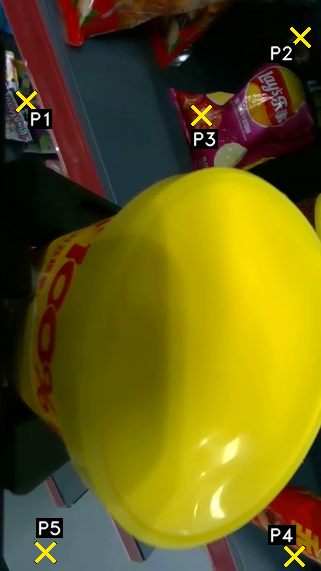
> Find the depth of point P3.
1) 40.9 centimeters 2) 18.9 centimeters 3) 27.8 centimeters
1)
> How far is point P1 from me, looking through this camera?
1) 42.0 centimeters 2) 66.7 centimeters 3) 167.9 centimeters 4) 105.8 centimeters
2)
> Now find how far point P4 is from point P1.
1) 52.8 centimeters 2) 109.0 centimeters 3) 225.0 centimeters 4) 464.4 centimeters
2)
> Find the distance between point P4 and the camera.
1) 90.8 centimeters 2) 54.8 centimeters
2)
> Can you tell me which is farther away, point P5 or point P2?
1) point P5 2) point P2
1)
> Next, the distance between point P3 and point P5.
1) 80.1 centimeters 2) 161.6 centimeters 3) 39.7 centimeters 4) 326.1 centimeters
2)
